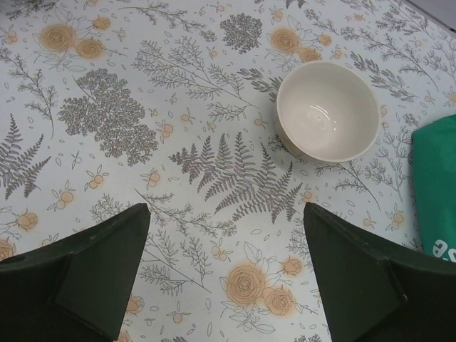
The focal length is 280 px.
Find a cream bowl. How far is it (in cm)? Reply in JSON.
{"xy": [328, 113], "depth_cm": 35.5}
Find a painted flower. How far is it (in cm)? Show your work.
Pixel: (246, 281)
Edge pixels: (236, 302), (253, 268)
Span in pixels = sqrt((253 - 236)**2 + (302 - 268)**2) = 38 px
Physical span ~ 3.9 cm
Distance from the camera = focal length * physical span / span in pixels = 280 * 3.9 / 38 = 28.7 cm
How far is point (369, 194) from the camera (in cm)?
33.8
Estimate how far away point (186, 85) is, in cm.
34.2
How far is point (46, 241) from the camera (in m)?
0.284
